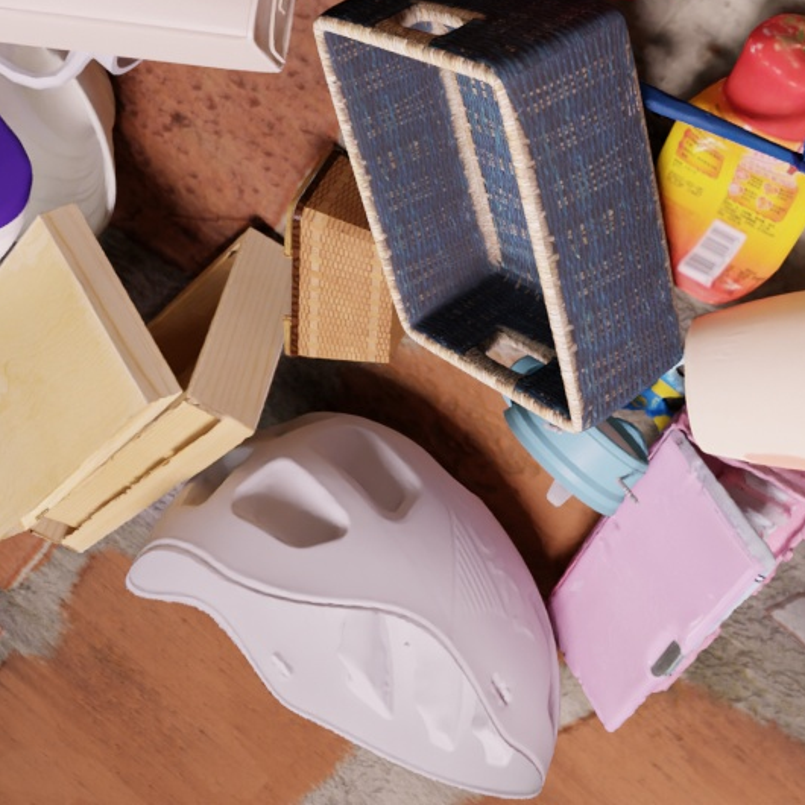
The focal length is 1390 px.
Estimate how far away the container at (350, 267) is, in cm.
76.7
